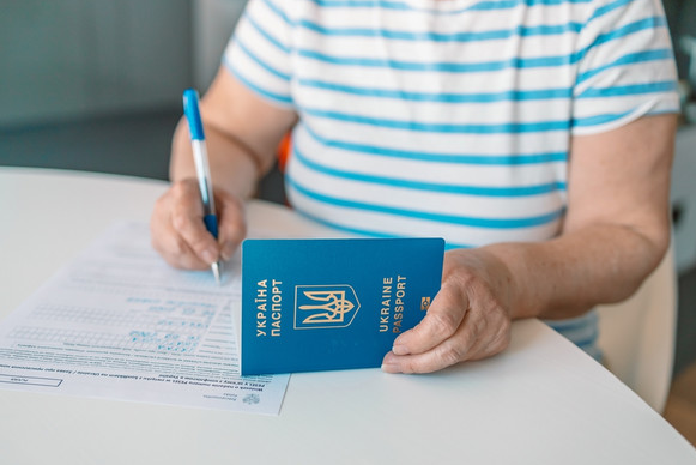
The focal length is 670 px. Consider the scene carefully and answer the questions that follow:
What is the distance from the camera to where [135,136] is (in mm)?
3792

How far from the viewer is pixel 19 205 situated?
0.93 m

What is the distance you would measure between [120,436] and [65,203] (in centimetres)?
54

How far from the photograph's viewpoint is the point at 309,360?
1.97ft

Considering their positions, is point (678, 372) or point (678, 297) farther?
point (678, 297)

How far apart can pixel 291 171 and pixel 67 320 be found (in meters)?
0.52

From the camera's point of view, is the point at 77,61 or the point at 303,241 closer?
the point at 303,241

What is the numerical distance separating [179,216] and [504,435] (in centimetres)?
44

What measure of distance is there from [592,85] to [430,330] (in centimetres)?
45

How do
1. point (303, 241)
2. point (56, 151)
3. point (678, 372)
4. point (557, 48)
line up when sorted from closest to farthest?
point (303, 241), point (557, 48), point (678, 372), point (56, 151)

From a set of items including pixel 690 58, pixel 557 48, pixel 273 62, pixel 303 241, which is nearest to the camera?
pixel 303 241

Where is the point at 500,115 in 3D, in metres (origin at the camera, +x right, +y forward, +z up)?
(0.21, 0.91, 0.16)

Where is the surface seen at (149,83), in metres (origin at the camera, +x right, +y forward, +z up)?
(-1.24, 4.16, 0.93)

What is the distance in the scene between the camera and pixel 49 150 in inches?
133

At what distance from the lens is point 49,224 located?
2.89 feet

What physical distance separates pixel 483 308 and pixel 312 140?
1.63 feet

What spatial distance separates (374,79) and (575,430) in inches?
23.2

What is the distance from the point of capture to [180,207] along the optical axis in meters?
0.79

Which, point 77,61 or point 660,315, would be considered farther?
point 77,61

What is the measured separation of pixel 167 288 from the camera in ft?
2.41

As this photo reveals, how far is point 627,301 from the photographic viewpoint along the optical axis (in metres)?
0.98

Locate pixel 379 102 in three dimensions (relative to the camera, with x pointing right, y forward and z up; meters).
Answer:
(0.05, 0.97, 0.19)

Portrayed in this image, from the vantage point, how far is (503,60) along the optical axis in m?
0.90
